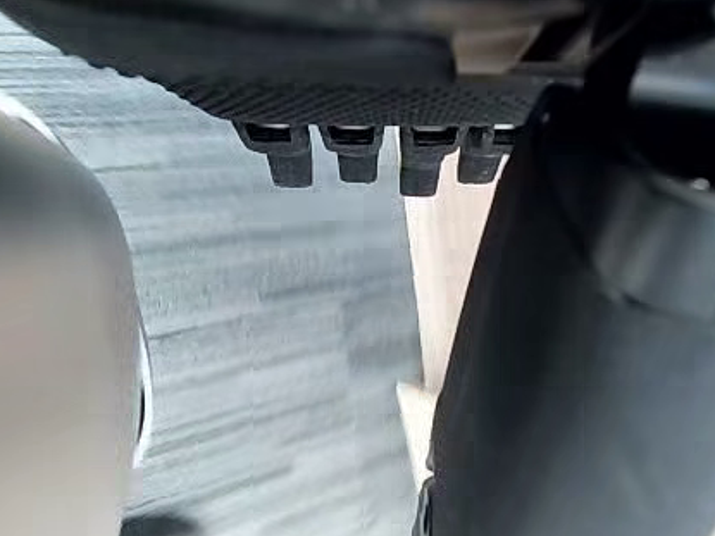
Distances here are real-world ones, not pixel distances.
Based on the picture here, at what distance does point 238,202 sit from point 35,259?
48.0 centimetres

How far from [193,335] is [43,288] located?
1.529 feet

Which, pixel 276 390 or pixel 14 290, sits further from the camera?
pixel 276 390

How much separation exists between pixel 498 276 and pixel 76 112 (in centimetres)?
61.0

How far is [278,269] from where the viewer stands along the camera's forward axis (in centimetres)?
64.7

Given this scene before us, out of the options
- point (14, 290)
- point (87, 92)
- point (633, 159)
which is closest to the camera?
point (633, 159)

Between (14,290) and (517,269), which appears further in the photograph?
(14,290)

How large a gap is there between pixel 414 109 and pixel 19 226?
0.433 feet

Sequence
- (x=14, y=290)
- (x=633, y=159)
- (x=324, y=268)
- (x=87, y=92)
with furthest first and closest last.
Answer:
(x=324, y=268) → (x=87, y=92) → (x=14, y=290) → (x=633, y=159)

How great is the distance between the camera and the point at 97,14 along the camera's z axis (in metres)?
0.052

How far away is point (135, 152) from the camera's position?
1.899 ft

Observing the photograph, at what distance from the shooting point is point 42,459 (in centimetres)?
15.0

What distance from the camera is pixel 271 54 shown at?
5.5cm

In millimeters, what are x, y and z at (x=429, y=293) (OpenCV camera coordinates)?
(102, 36, 712)

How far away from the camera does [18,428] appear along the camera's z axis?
0.468 ft

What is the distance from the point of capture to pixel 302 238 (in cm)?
66.1

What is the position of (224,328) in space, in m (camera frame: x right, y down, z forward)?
(-0.157, 0.071, 0.621)

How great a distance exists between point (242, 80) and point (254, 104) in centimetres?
1.4

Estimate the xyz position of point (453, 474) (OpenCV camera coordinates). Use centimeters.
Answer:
(1.2, 2.5, 6.2)

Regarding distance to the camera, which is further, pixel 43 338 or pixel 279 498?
pixel 279 498

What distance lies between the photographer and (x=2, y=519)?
0.458 feet

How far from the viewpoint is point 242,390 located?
0.630 m

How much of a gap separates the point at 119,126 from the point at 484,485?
609 millimetres
